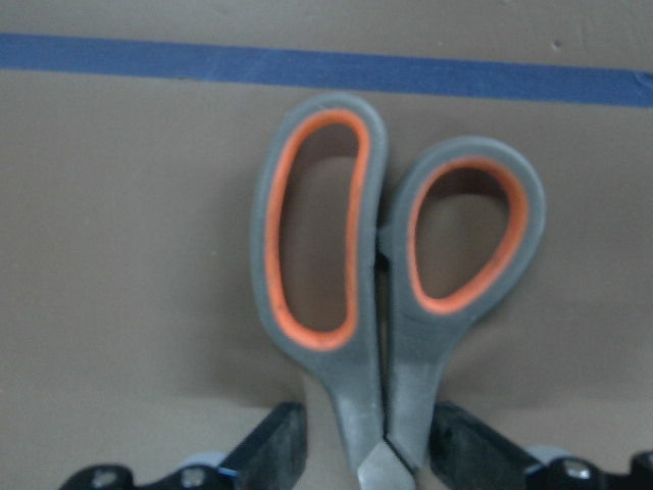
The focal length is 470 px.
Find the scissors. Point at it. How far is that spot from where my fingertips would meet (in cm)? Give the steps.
Where the fingertips would meet: pixel (363, 417), depth ≈ 16.0 cm
Scissors: pixel (384, 433), depth ≈ 13.6 cm
Ahead = object depth − fingertip depth = 13.6 − 16.0 = -2.4 cm
Right of the fingertips ≈ 0.4 cm
Down from the fingertips ≈ -0.4 cm
Distance = √(ahead² + right² + down²) = √((-2.4)² + 0.4² + (-0.4)²) = 2.5 cm
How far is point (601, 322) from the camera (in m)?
0.139
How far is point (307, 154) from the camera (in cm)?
13.7
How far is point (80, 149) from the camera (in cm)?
13.9
